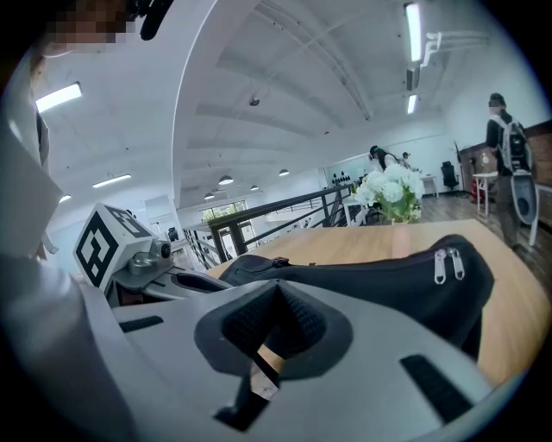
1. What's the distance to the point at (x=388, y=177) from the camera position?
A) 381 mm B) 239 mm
B
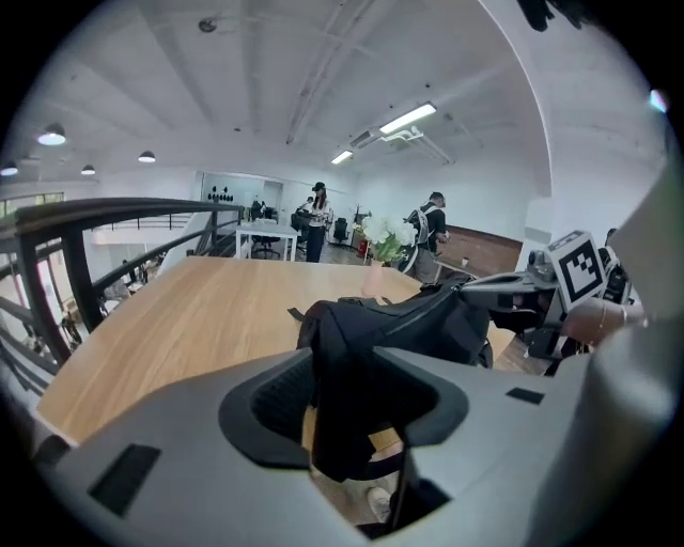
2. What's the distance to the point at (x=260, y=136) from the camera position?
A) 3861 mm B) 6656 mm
A
